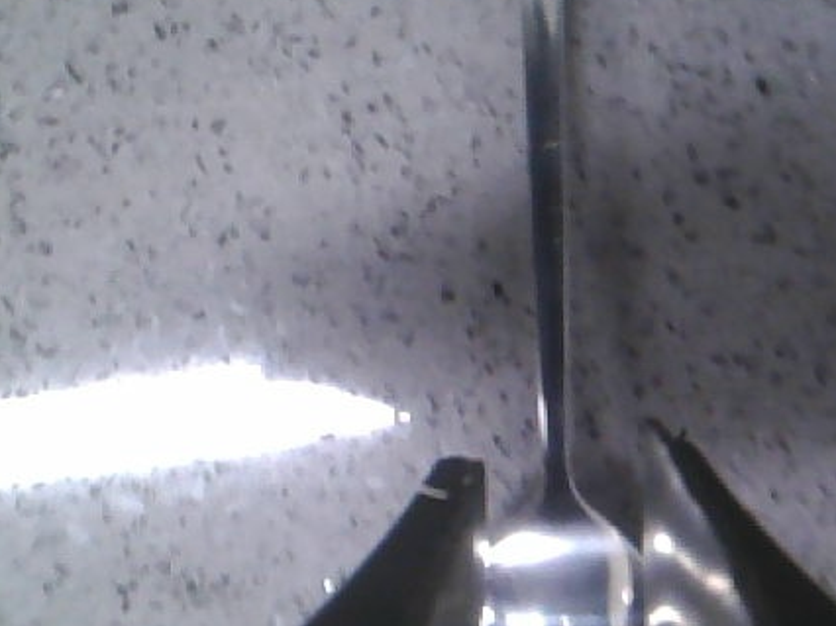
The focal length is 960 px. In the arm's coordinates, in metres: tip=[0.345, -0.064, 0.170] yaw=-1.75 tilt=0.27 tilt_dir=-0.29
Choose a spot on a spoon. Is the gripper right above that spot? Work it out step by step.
Spoon: pixel (562, 570)
Where the gripper would land: (564, 406)
Error right in the image ≈ -0.001 m
Error up in the image ≈ -0.029 m
Image right, in the arm's axes = (cos(yaw), sin(yaw)) = (cos(-1.75), sin(-1.75)) = (-0.178, -0.984)
Image up, in the arm's axes = (-sin(yaw), cos(yaw)) = (0.984, -0.178)
Move = error right × image right + error up × image up = -0.001 × (-0.178, -0.984) + (-0.029) × (0.984, -0.178) = (-0.028, 0.006) m
Target = tip + move = (0.345, -0.064) + (-0.028, 0.006) = (0.317, -0.058) m
Distance to move = √((-0.028)² + 0.006²) = 0.029 m
Lined up (within 0.02 m)? 0.029 ≥ 0.02, so no
